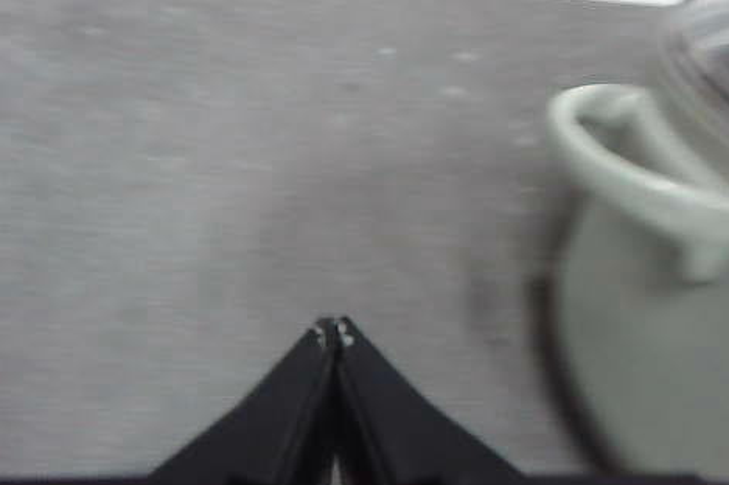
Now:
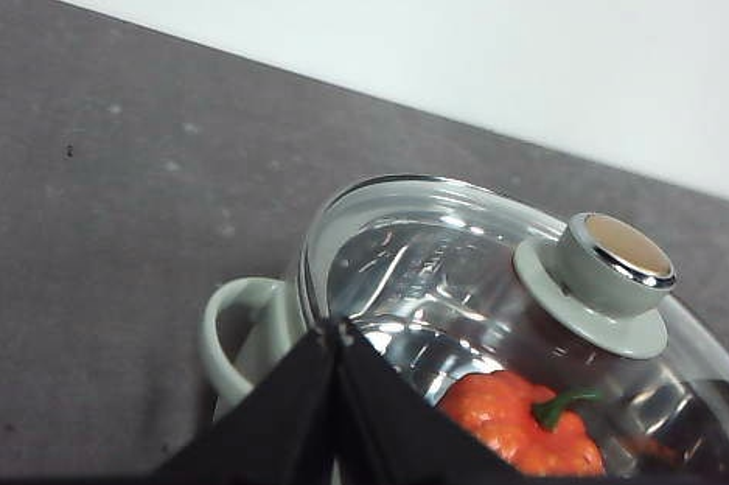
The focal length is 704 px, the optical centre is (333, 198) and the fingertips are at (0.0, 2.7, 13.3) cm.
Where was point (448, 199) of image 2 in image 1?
out of view
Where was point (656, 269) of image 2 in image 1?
out of view
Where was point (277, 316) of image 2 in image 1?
[648, 122]
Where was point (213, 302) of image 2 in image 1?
[562, 106]
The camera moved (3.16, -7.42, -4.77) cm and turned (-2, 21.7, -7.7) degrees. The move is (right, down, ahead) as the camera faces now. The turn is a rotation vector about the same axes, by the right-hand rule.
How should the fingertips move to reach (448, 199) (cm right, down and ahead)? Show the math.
Match in image 1: out of view, so can't triangulate
Depth ≈ 39.3 cm
Right of the camera = (x − centre x) × depth / focal length = (448 − 333) × 39.3 / 704 = 6.4 cm
Down from the camera = (y − centre y) × depth / focal length = (199 − 198) × 39.3 / 704 = 0.1 cm
Offset = (right, down, depth) − fingertips = (6.4, 0.1, 39.3) − (0.0, 2.7, 13.3) = (6.4, -2.6, 26.0) cm
If I closed now, would that point be between the fingertips? no
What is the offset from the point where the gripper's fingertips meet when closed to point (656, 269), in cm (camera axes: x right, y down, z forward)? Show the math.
Match in image 1: out of view, so can't triangulate
Depth ≈ 27.9 cm
Right of the camera = (x − centre x) × depth / focal length = (656 − 333) × 27.9 / 704 = 12.8 cm
Down from the camera = (y − centre y) × depth / focal length = (269 − 198) × 27.9 / 704 = 2.8 cm
Offset = (right, down, depth) − fingertips = (12.8, 2.8, 27.9) − (0.0, 2.7, 13.3) = (12.8, 0.1, 14.6) cm
If I closed now, would that point be between the fingertips? no
